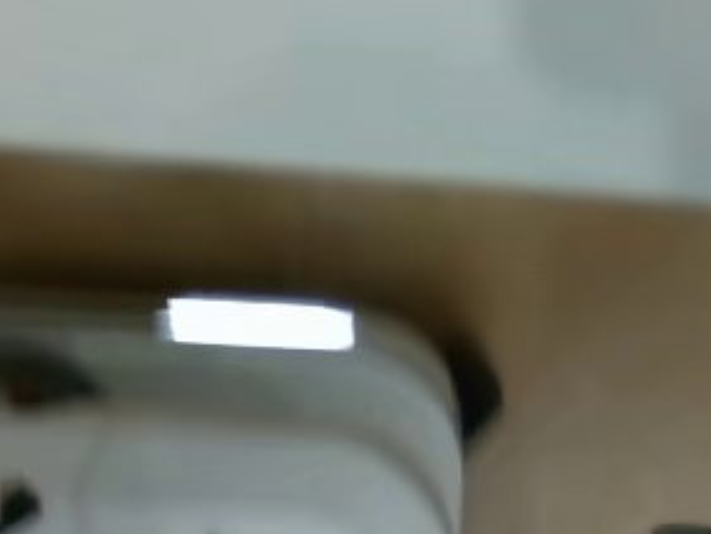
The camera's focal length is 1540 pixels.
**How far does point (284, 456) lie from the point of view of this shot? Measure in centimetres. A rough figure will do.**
37

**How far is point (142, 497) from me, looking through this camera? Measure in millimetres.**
381

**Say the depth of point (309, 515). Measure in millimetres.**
371

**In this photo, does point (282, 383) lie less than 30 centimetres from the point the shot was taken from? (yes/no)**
no

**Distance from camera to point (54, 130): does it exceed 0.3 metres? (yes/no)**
yes

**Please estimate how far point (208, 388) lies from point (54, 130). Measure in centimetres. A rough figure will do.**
8

